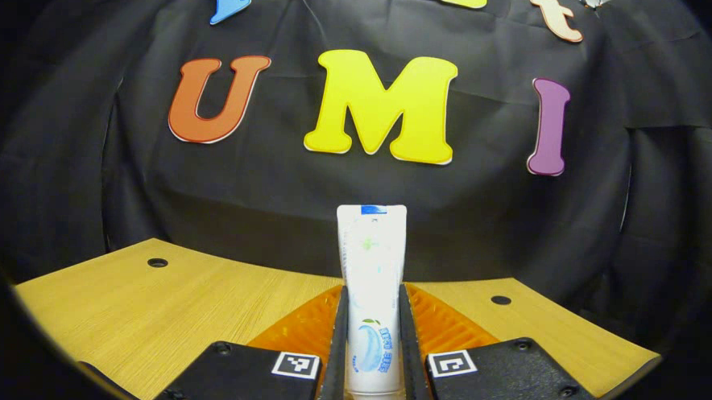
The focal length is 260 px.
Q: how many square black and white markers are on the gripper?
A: there are two square markers, one on each side.
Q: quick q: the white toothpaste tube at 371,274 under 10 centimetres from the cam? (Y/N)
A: N
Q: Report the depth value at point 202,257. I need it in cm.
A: 57.1 centimetres
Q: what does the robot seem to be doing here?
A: picking up or moving a tube
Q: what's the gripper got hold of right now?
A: it's holding a white tube with blue and green printing on it.
